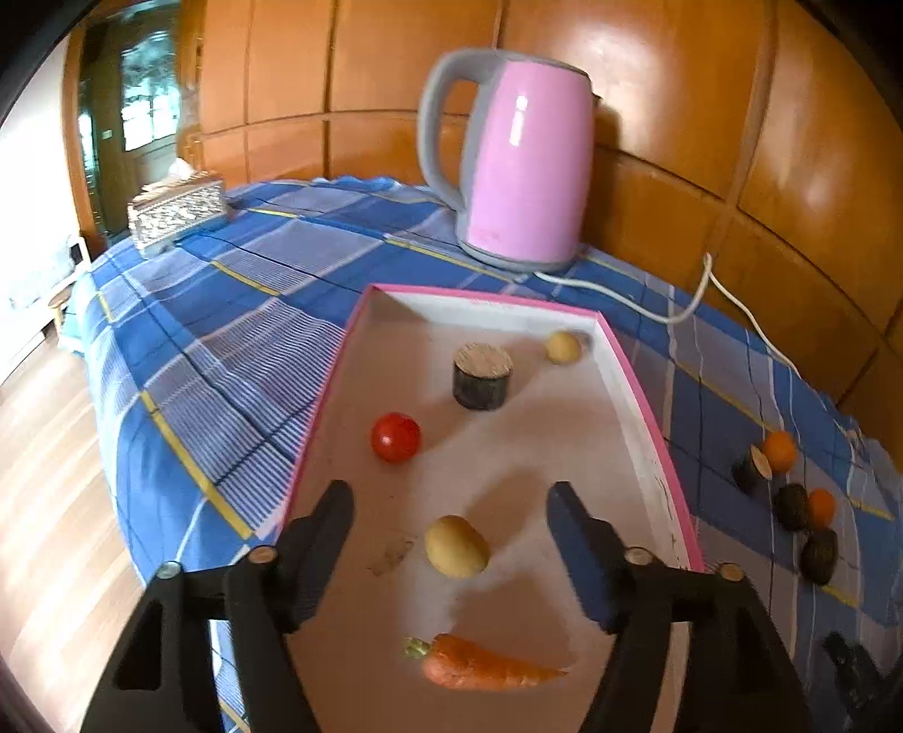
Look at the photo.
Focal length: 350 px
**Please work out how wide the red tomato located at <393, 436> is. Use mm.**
24 millimetres.

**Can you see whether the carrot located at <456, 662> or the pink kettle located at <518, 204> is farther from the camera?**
The pink kettle.

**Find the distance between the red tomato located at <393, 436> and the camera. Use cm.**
16.4 centimetres.

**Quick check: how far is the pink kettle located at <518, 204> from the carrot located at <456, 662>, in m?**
0.351 metres.

